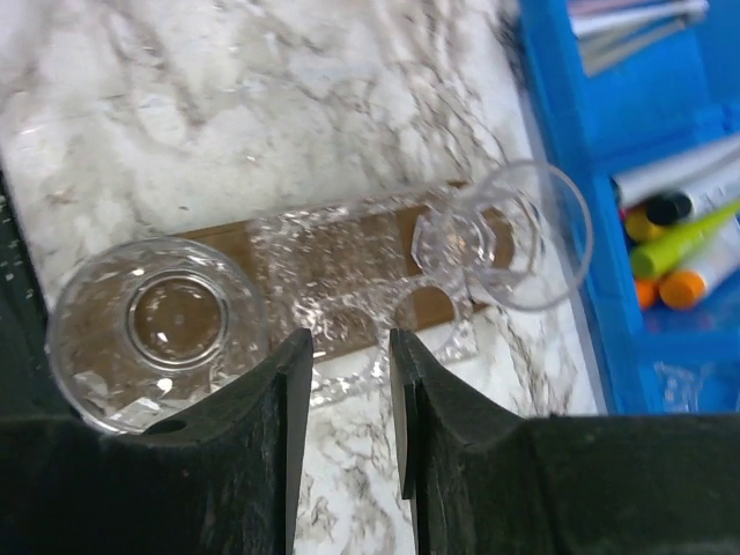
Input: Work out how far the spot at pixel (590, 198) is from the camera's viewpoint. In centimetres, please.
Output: It's about 34.9 centimetres away.
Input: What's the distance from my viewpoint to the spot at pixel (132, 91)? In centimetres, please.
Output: Estimated at 28.6 centimetres.
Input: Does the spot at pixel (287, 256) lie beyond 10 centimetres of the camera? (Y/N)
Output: Y
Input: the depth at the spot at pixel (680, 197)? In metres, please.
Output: It's about 0.363 metres away.
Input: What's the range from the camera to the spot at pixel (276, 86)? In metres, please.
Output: I'd estimate 0.316 metres.
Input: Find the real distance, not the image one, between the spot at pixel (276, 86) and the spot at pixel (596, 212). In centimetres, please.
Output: ~25.5 centimetres
